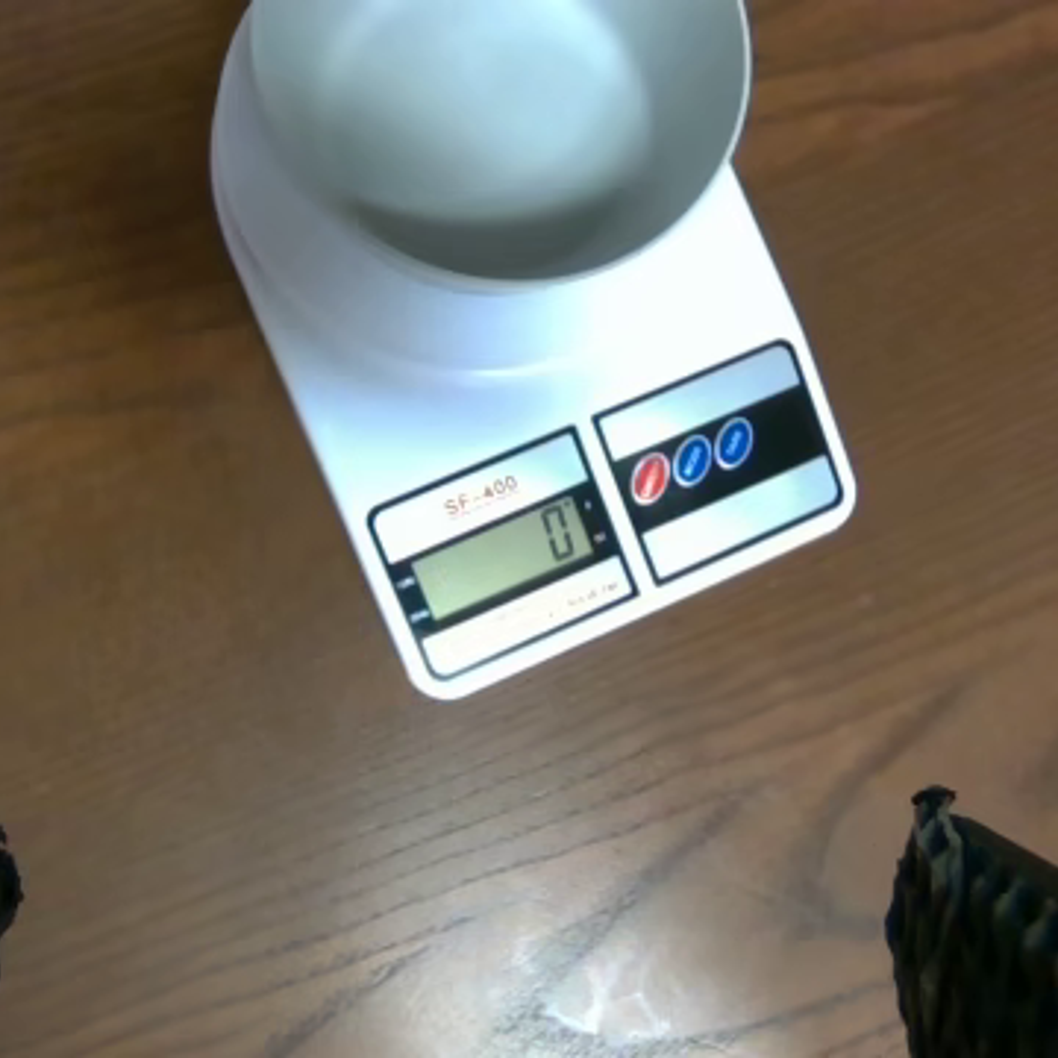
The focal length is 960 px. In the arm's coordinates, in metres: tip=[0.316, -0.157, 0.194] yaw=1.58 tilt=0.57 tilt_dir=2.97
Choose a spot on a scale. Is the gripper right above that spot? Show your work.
Scale: at (574, 430)
Where the gripper would land: (380, 703)
Gap right in the image ~ 0.055 m
Gap up in the image ~ 0.082 m
Image right, in the arm's axes = (cos(yaw), sin(yaw)) = (cos(1.58), sin(1.58)) = (-0.009, 1.000)
Image up, in the arm's axes = (-sin(yaw), cos(yaw)) = (-1.000, -0.009)
Move = gap right * image right + gap up * image up = 0.055 * (-0.009, 1.000) + 0.082 * (-1.000, -0.009) = (-0.082, 0.054) m
Target = tip + move = (0.316, -0.157) + (-0.082, 0.054) = (0.234, -0.103) m
Length of the move = sqrt((-0.082)**2 + 0.054**2) = 0.098 m
Lined up (within 0.02 m)? 0.098 >= 0.02, so no
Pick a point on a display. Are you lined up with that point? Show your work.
Display: at (527, 545)
Where the gripper would land: (380, 703)
Gap right in the image ~ 0.042 m
Gap up in the image ~ 0.048 m
Image right, in the arm's axes = (cos(yaw), sin(yaw)) = (cos(1.58), sin(1.58)) = (-0.009, 1.000)
Image up, in the arm's axes = (-sin(yaw), cos(yaw)) = (-1.000, -0.009)
Move = gap right * image right + gap up * image up = 0.042 * (-0.009, 1.000) + 0.048 * (-1.000, -0.009) = (-0.048, 0.042) m
Target = tip + move = (0.316, -0.157) + (-0.048, 0.042) = (0.268, -0.115) m
Length of the move = sqrt((-0.048)**2 + 0.042**2) = 0.064 m
Lined up (within 0.02 m)? 0.064 >= 0.02, so no
